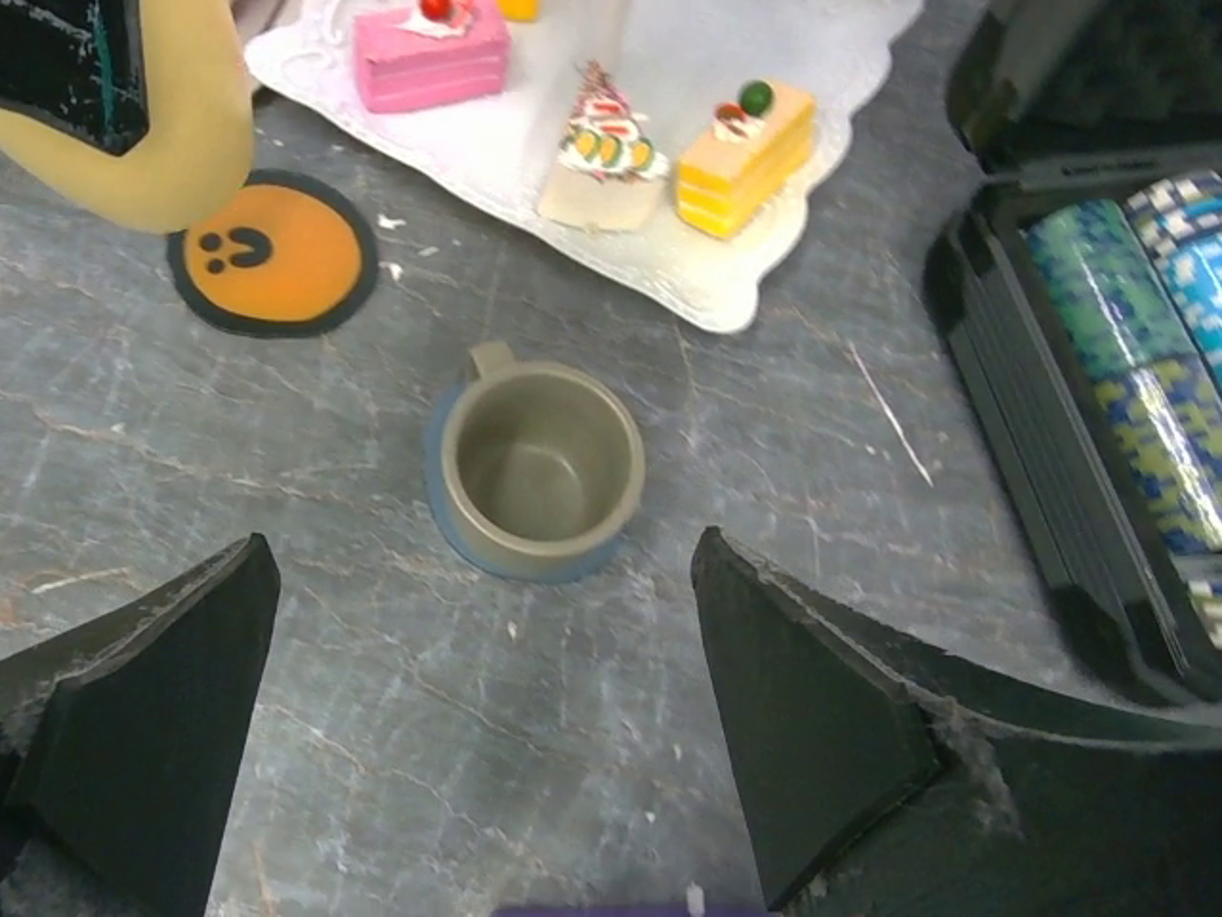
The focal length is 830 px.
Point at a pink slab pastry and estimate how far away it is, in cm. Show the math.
Location: (432, 54)
Edges: (353, 65), (510, 41)
Size in the image = sqrt((510 - 353)^2 + (65 - 41)^2) = 159 px
Real size: about 7.0 cm
Distance from the camera = focal length * real size / size in the image = 830 * 7.0 / 159 = 36.5 cm
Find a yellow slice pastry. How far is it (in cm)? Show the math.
Location: (747, 149)
Edges: (682, 220), (802, 92)
Size in the image = sqrt((802 - 682)^2 + (220 - 92)^2) = 175 px
Real size: about 7.3 cm
Distance from the camera = focal length * real size / size in the image = 830 * 7.3 / 175 = 34.6 cm
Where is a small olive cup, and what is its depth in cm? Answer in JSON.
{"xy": [537, 459], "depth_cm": 32.5}
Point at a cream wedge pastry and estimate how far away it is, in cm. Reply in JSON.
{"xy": [600, 169], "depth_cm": 33.0}
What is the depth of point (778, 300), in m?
0.37
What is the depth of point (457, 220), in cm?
36.5
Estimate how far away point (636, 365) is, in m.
0.35
